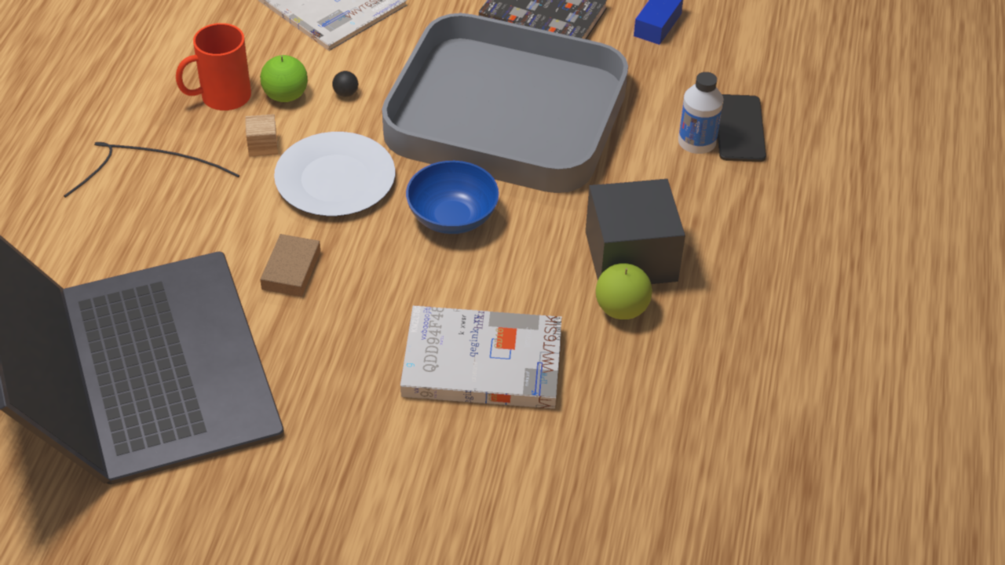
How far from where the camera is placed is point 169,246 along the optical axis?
2.162 m

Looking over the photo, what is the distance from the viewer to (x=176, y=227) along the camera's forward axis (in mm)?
2188

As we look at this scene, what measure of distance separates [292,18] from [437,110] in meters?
0.308

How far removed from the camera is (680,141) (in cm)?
231.7

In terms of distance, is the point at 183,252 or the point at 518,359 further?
the point at 183,252

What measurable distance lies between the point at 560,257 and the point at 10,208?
772 millimetres

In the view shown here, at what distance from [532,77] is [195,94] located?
0.507 metres

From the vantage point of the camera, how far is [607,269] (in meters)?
2.074

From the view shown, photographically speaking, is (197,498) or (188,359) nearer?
(197,498)

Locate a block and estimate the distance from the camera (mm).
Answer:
(657,20), 2462 mm

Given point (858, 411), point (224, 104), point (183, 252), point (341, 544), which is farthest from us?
point (224, 104)

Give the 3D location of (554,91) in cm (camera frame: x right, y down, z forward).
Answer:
(7.9, -29.0, 239.1)

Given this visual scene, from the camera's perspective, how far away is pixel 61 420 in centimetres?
185.2

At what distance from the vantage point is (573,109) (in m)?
2.365

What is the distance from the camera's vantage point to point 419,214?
7.058 feet

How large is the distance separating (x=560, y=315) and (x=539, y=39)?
0.533 metres

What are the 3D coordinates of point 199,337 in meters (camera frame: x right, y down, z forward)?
(-0.393, 0.071, 2.040)

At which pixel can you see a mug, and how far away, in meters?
(219,67), 2.289 meters

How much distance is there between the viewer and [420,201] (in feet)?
7.254
